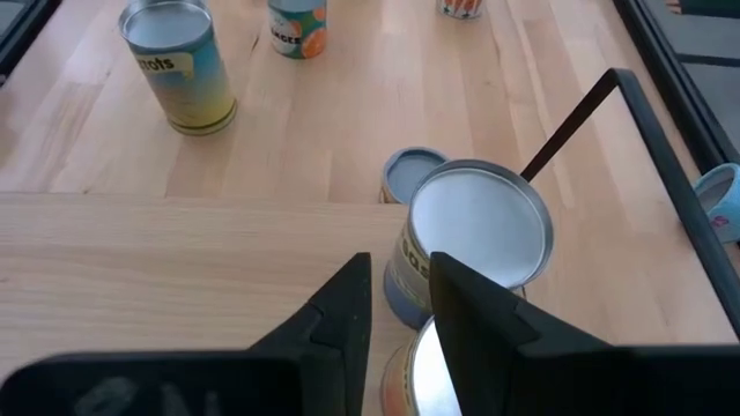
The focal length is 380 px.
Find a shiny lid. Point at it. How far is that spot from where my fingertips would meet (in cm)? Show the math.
Where the fingertips would meet: at (404, 270), depth ≈ 10.9 cm
Shiny lid: at (160, 23), depth ≈ 29.0 cm
Forward = object depth - fingertip depth = 29.0 - 10.9 = 18.1 cm
Right of the fingertips ≈ -17.3 cm
Down from the fingertips ≈ -16.1 cm
Distance = √(forward² + right² + down²) = √(18.1² + (-17.3)² + (-16.1)²) = 29.8 cm
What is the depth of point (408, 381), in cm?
13.6
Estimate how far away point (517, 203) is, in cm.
18.3
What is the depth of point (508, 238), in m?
0.173
